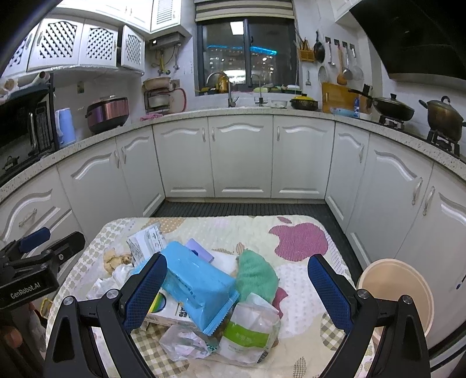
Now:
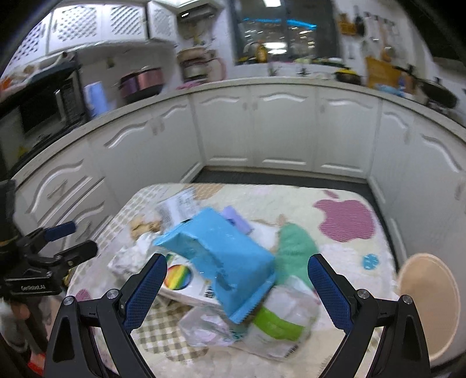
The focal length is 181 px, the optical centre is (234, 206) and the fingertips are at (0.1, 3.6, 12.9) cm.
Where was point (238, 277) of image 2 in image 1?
[206, 297]
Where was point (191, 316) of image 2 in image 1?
[169, 334]
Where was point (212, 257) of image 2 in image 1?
[182, 282]
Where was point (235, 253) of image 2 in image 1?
[201, 278]
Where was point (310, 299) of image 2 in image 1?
[270, 311]
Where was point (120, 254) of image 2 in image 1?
[98, 284]
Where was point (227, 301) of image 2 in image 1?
[199, 318]
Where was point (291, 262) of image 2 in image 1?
[250, 282]
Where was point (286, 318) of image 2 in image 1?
[251, 328]
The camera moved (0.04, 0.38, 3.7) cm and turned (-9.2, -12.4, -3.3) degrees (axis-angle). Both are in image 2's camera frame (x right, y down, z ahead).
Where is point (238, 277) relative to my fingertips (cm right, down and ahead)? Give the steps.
Match in image 1: (206, 297)
Lens distortion: too large to triangulate
Estimated depth ≈ 14.9 cm
Right of the camera ≈ 0.4 cm
Down from the camera ≈ 6.2 cm
Offset = (right, down, depth) - fingertips = (0.4, 6.2, 14.9) - (0.1, 3.6, 12.9) = (0.3, 2.6, 2.0) cm
Is that point where the fingertips would close? no
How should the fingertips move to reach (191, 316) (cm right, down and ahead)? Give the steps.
Match in image 1: (169, 334)
Lens distortion: too large to triangulate
Estimated depth ≈ 15.0 cm
Right of the camera ≈ -4.2 cm
Down from the camera ≈ 10.8 cm
Offset = (right, down, depth) - fingertips = (-4.2, 10.8, 15.0) - (0.1, 3.6, 12.9) = (-4.3, 7.2, 2.1) cm
Is that point where the fingertips would close? no
